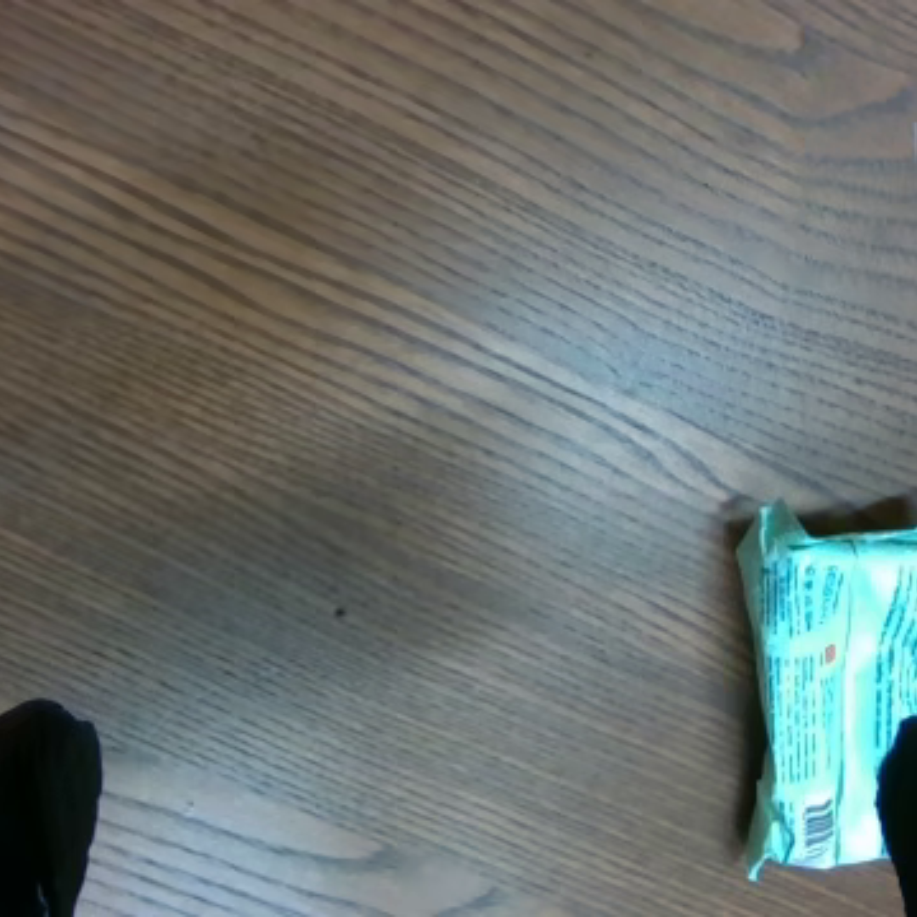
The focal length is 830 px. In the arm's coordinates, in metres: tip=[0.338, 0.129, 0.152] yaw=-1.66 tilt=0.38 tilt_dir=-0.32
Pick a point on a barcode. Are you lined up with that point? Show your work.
Barcode: pixel (821, 813)
Where the gripper would land: (430, 525)
Offset right in the image ≈ 0.119 m
Offset up in the image ≈ -0.086 m
Image right, in the arm's axes = (cos(yaw), sin(yaw)) = (cos(-1.66), sin(-1.66)) = (-0.089, -0.996)
Image up, in the arm's axes = (-sin(yaw), cos(yaw)) = (0.996, -0.089)
Move = offset right × image right + offset up × image up = 0.119 × (-0.089, -0.996) + (-0.086) × (0.996, -0.089) = (-0.096, -0.111) m
New position = tip + move = (0.338, 0.129) + (-0.096, -0.111) = (0.242, 0.018) m
Distance to move = √((-0.096)² + (-0.111)²) = 0.147 m
Lined up (within 0.02 m)? 0.147 ≥ 0.02, so no
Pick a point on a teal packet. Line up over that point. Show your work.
Teal packet: pixel (872, 602)
Where the gripper would land: (430, 525)
Offset right in the image ≈ 0.127 m
Offset up in the image ≈ -0.018 m
Image right, in the arm's axes = (cos(yaw), sin(yaw)) = (cos(-1.66), sin(-1.66)) = (-0.089, -0.996)
Image up, in the arm's axes = (-sin(yaw), cos(yaw)) = (0.996, -0.089)
Move = offset right × image right + offset up × image up = 0.127 × (-0.089, -0.996) + (-0.018) × (0.996, -0.089) = (-0.029, -0.125) m
New position = tip + move = (0.338, 0.129) + (-0.029, -0.125) = (0.309, 0.004) m
Distance to move = √((-0.029)² + (-0.125)²) = 0.128 m
Already lined up (within 0.02 m)? 0.128 ≥ 0.02, so no
